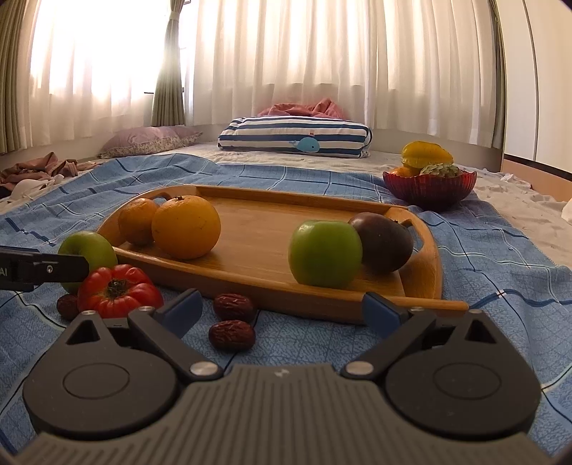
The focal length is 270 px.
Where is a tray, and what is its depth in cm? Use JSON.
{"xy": [247, 262], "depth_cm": 24.9}
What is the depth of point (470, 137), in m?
1.32
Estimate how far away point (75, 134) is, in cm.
103.6
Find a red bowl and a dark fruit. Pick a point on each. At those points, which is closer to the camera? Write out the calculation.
Red bowl: pixel (433, 192), depth ≈ 44.6 cm
Dark fruit: pixel (386, 241), depth ≈ 20.7 cm
Compare the depths: 20.7 < 44.6
Closer to the camera: dark fruit
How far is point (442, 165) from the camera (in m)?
0.44
